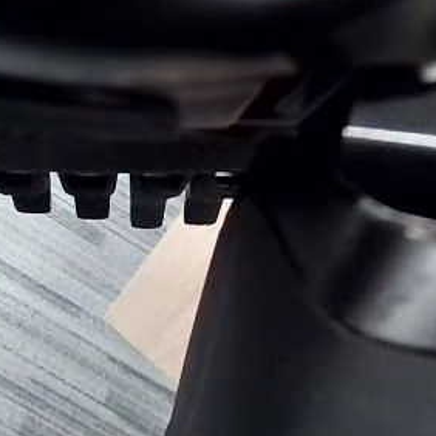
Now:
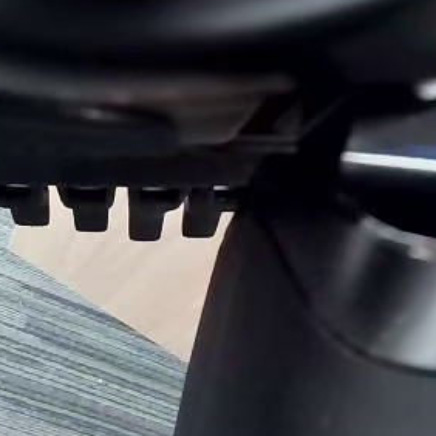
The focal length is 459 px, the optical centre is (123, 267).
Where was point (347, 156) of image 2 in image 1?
moved
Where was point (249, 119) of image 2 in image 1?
on the gripper
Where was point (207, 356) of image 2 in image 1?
on the gripper
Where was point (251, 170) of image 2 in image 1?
on the gripper
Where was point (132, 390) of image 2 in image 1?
out of view
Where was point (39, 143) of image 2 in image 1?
on the gripper
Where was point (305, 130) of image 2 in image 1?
on the gripper
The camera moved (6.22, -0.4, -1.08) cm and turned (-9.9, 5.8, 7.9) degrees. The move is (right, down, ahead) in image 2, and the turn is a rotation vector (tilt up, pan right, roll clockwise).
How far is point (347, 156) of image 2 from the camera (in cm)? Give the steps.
Match in image 1: it moved, so can't triangulate
Depth ≈ 5.1 cm
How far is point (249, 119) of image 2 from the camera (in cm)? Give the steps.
Match in image 1: it moves with the camera, so can't triangulate
Depth ≈ 5.6 cm
